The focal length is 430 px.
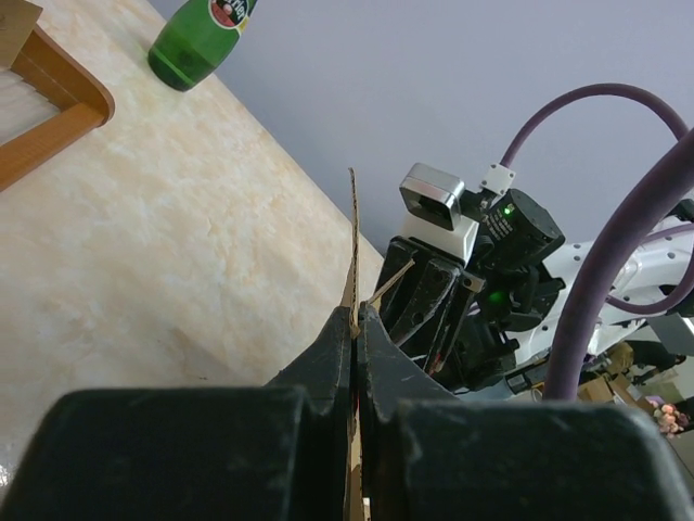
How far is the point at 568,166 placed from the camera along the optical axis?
0.717 metres

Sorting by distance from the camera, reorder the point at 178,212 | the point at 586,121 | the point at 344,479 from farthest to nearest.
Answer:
the point at 586,121 → the point at 178,212 → the point at 344,479

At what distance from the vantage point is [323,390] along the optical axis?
0.077m

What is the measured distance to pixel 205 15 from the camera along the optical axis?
0.461m

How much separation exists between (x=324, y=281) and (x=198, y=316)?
0.227 meters

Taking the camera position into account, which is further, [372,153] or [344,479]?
[372,153]

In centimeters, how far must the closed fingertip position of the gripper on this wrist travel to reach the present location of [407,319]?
16.3

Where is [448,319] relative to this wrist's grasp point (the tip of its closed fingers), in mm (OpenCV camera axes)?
(74, 26, 181)

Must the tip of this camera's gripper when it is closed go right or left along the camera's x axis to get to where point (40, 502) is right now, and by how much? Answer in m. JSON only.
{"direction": "left", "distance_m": 0.023}

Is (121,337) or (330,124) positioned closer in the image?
(121,337)

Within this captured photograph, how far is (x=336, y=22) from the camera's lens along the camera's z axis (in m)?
0.633

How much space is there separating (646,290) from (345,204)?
0.497 meters

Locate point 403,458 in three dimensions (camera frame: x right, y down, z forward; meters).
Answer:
(0.004, 0.015, 0.033)

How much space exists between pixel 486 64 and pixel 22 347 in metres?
0.671

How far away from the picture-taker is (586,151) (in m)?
0.701

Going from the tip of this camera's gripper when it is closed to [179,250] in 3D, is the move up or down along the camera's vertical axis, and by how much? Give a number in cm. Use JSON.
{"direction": "up", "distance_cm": 2.9}

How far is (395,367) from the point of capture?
9.0 centimetres

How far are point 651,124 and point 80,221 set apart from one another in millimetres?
791

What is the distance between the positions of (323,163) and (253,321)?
0.420 metres

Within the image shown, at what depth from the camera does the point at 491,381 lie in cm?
54.0

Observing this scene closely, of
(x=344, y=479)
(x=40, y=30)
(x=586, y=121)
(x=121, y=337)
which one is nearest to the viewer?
(x=344, y=479)

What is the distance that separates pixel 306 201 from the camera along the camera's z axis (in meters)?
0.649

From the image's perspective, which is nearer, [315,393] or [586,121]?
[315,393]

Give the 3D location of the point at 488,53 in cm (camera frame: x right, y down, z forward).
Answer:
(20.7, -31.6, 64.1)

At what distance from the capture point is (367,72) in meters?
0.670

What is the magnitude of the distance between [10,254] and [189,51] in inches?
12.76

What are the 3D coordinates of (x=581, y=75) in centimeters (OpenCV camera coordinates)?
(35.4, -28.7, 64.8)
